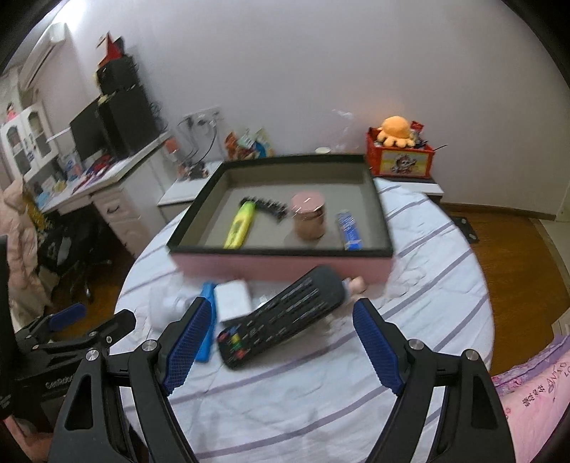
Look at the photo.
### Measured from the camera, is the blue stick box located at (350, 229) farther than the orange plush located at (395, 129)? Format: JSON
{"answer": false}

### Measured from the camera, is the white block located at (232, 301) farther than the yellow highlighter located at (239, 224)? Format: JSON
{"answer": false}

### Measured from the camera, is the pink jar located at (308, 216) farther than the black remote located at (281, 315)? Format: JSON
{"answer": true}

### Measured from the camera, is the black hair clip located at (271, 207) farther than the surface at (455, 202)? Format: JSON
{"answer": false}

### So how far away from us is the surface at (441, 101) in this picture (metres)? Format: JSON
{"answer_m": 0.767}

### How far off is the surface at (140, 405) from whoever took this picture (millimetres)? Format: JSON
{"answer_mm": 42}

